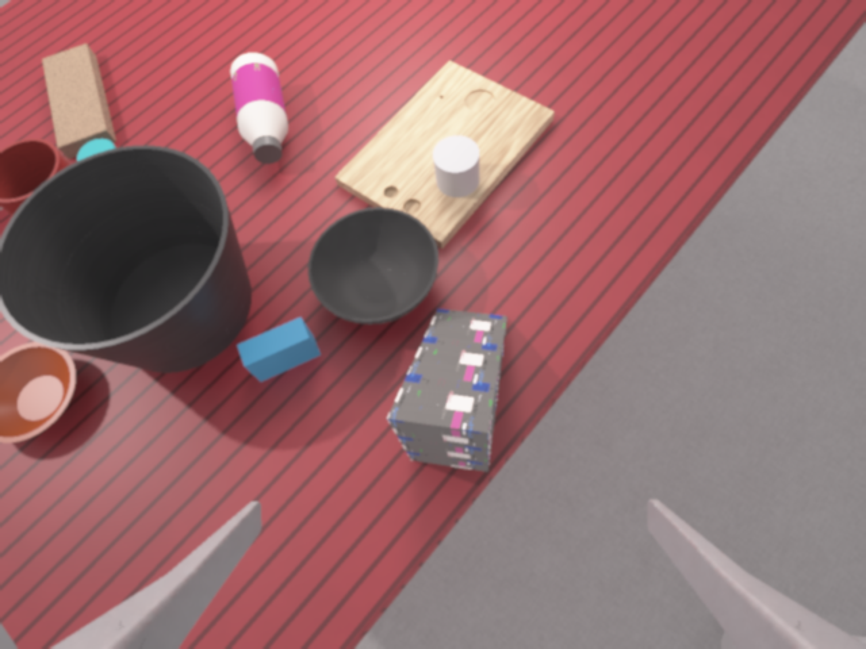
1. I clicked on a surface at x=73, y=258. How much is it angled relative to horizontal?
78 deg
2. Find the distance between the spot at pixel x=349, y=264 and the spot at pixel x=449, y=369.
19.3 cm
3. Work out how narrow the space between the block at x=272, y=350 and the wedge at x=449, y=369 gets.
10.3 cm
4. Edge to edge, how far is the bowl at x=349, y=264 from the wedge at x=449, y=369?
1.9 cm
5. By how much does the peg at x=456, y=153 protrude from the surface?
4.0 cm
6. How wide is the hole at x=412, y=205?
1.9 cm
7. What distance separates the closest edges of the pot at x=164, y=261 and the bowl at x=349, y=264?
5.9 cm
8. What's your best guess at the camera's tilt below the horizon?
65 deg
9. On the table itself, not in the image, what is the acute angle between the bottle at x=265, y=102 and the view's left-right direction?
76 deg
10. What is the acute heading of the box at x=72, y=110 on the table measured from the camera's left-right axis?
67 deg
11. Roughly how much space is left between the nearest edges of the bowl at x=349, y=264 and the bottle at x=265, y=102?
12.6 cm
